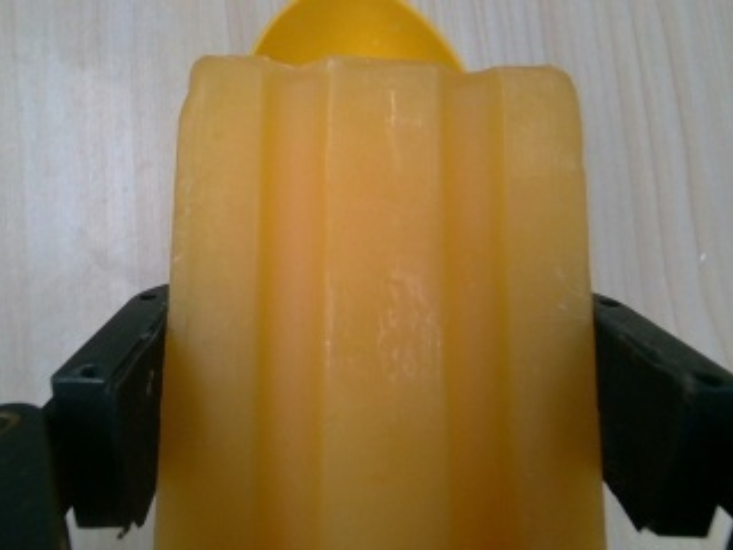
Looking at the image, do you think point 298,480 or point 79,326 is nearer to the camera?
point 298,480

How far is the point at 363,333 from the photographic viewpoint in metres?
0.074

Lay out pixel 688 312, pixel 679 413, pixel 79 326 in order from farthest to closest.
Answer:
1. pixel 688 312
2. pixel 79 326
3. pixel 679 413

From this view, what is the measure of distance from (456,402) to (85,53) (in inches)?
7.66

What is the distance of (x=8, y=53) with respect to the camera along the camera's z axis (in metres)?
0.179

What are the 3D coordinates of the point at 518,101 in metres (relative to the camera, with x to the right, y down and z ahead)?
(0.024, -0.028, 0.083)

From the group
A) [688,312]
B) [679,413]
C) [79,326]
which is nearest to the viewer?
[679,413]

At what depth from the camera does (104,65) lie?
0.185m

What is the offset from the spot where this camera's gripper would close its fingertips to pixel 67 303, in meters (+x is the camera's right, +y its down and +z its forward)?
(-0.109, 0.004, 0.062)

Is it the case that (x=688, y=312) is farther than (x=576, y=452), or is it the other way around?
(x=688, y=312)

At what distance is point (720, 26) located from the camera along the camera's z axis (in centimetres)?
22.6

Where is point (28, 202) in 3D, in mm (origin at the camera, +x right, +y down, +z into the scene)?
(-127, -27, 175)

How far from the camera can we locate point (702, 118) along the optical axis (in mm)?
220

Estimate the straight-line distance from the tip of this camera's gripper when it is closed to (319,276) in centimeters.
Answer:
3.9

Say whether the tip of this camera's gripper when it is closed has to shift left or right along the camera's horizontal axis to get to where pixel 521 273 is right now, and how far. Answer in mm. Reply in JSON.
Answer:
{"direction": "right", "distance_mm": 26}

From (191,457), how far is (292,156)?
0.049 metres

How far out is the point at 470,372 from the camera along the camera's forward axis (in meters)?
0.078

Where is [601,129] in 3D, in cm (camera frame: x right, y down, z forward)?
(9.5, -6.0, 21.3)

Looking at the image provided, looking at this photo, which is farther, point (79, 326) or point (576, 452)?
point (79, 326)

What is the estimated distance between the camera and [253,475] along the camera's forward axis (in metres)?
0.073

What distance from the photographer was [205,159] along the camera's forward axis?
0.077 m

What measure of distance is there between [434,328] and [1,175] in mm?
183

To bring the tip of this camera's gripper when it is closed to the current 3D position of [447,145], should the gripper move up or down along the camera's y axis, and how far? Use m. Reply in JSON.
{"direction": "up", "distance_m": 0.027}

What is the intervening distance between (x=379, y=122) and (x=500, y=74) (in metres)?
0.023

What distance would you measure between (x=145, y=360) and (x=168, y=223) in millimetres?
127

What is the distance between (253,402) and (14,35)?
196 millimetres

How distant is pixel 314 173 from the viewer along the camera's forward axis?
0.076 m
